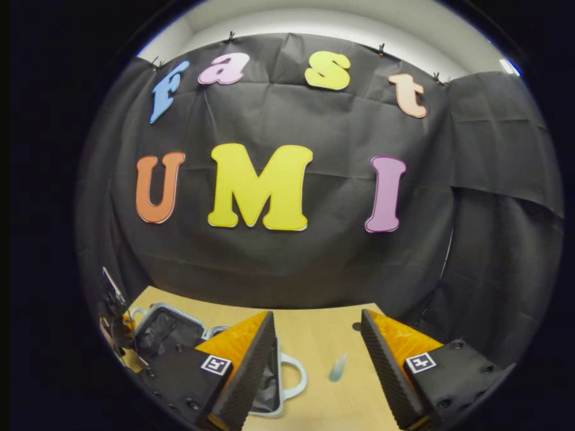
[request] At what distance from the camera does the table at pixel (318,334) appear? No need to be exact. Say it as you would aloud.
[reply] Six hundred eighteen millimetres.
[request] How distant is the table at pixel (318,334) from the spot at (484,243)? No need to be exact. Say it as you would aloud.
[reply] Eight hundred seventy-one millimetres.
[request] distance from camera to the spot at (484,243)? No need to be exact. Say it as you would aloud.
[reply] Six hundred forty-four millimetres.
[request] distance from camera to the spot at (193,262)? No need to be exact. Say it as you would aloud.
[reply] Seven hundred sixty-four millimetres.
